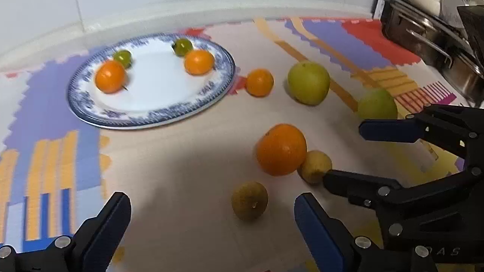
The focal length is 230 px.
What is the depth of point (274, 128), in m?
0.176
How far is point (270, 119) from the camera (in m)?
0.231
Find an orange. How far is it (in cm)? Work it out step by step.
Location: (281, 152)
Opposite edges: (263, 170), (300, 130)
Span in the image = sqrt((300 - 263)**2 + (170 - 130)**2) = 54 px
Real span ~ 4.1 cm
Depth = focal length * real span / span in the image = 230 * 4.1 / 54 = 17.5 cm
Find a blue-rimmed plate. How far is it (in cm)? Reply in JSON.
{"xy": [161, 93], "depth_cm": 25.8}
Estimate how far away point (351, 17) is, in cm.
46.5
